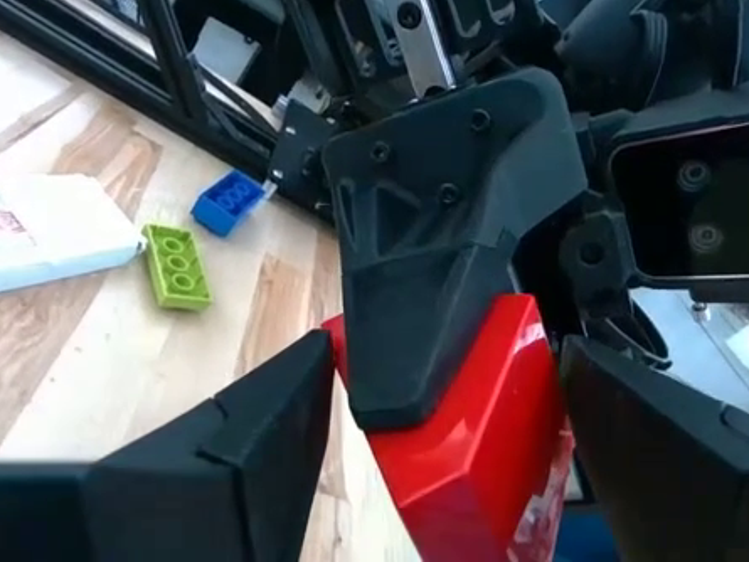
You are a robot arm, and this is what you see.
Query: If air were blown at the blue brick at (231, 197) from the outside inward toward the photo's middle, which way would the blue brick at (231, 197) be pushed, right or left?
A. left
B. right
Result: B
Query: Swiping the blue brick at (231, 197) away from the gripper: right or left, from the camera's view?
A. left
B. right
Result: A
